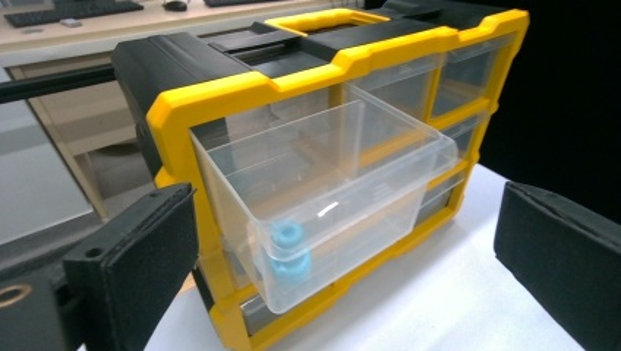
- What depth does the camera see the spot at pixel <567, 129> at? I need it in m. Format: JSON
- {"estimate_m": 0.828}
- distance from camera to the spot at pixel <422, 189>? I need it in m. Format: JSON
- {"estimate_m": 0.196}
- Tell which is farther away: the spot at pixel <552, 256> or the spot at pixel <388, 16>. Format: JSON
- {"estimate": "spot at pixel <388, 16>"}
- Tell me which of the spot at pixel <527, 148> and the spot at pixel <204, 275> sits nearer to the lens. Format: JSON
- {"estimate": "spot at pixel <204, 275>"}
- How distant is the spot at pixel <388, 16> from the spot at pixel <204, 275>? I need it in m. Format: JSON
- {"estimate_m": 0.315}
